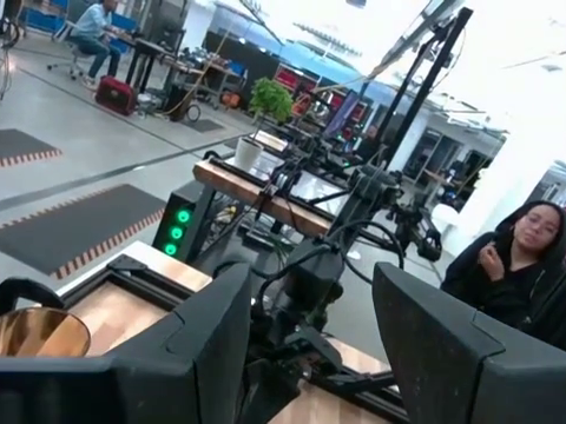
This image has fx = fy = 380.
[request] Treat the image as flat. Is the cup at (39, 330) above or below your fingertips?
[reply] Below.
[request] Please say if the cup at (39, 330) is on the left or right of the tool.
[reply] Left.
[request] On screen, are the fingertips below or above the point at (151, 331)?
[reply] Above.
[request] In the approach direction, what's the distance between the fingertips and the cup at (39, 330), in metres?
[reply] 0.234 m.
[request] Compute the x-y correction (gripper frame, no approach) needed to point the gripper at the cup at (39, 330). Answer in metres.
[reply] 0.266 m to the left / 0.194 m down.
